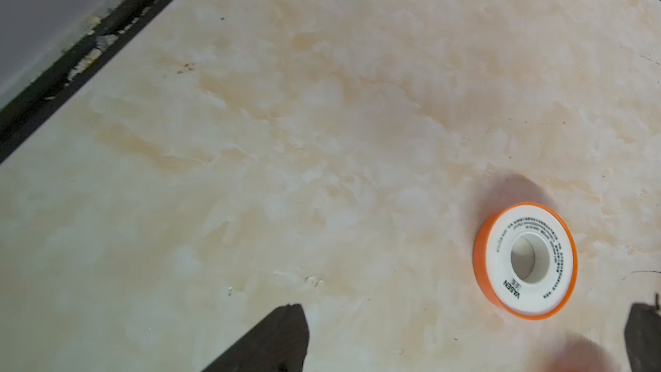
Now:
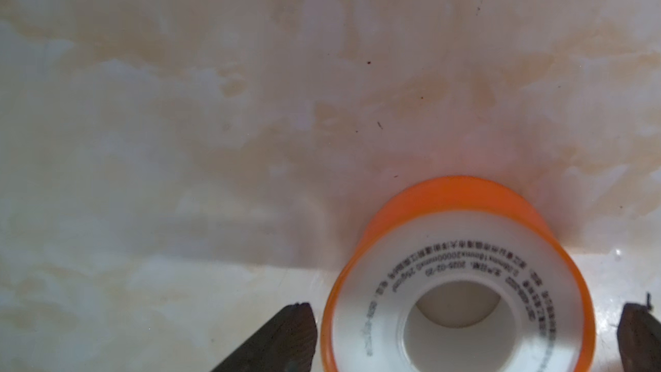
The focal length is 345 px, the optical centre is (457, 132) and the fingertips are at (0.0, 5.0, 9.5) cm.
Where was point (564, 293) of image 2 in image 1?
[567, 257]
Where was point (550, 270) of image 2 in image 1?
[565, 245]
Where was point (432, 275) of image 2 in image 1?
[529, 227]
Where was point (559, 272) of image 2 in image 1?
[568, 248]
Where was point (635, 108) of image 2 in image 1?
[589, 214]
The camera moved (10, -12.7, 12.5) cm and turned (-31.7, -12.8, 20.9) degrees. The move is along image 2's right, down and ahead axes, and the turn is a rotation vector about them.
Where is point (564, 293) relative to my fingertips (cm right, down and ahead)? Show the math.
Match in image 1: (567, 257)
Lens distortion: small
Corrected for the turn = (567, 257) rotated by (31.7, 12.8, -20.9) degrees = (664, -2)
Parallax in y = -2 - 293 = -295 px
Pixels from centre = -2 - 132 = -134 px
Depth = (focal length * move down - pixels from centre * move ahead) / parallax = (345 * (-12.7) - (-134) * 12.5) / (-295) = (-4381.5 - (-1675)) / (-295) = -2706.5 / (-295) = 9.2 cm
Right of the camera ≈ 2.8 cm
Down from the camera ≈ 4.0 cm
Offset = (right, down, depth) - fingertips = (2.8, 4.0, 9.2) - (0.0, 5.0, 9.5) = (2.8, -1.0, -0.3) cm
Is that point where the fingertips would close? maybe
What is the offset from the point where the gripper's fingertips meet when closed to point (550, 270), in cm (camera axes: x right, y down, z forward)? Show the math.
Match in image 1: (565, 245)
Lens distortion: small
Corrected for the turn = (565, 245) rotated by (31.7, 12.8, -20.9) degrees = (660, -14)
Parallax in y = -14 - 270 = -284 px
Pixels from centre = -14 - 132 = -146 px
Depth = (focal length * move down - pixels from centre * move ahead) / parallax = (345 * (-12.7) - (-146) * 12.5) / (-284) = (-4381.5 - (-1825)) / (-284) = -2556.5 / (-284) = 9.0 cm
Right of the camera ≈ 2.4 cm
Down from the camera ≈ 3.4 cm
Offset = (right, down, depth) - fingertips = (2.4, 3.4, 9.0) - (0.0, 5.0, 9.5) = (2.4, -1.6, -0.5) cm
Is that point where the fingertips would close? maybe
